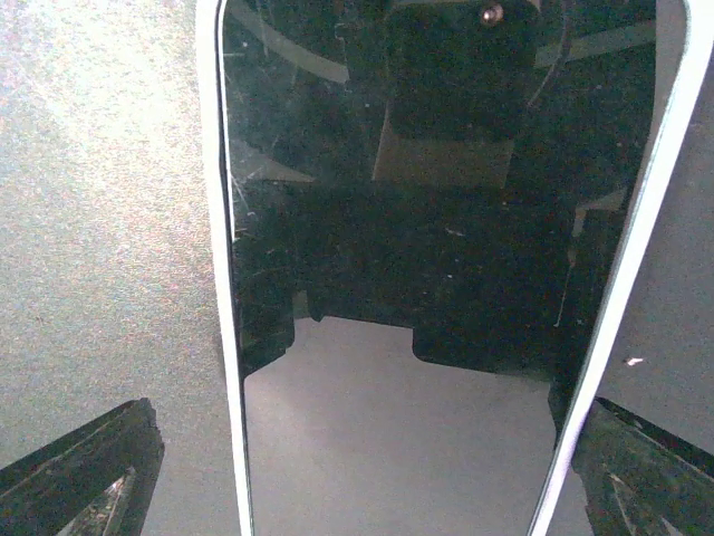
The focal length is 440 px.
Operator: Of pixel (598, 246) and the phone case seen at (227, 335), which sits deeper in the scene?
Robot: The phone case seen at (227, 335).
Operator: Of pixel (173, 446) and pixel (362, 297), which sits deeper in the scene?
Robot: Pixel (173, 446).
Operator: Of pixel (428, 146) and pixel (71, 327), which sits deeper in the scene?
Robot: Pixel (71, 327).
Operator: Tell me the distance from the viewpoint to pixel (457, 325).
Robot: 9.2 cm.
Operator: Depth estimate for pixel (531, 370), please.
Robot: 9.4 cm.
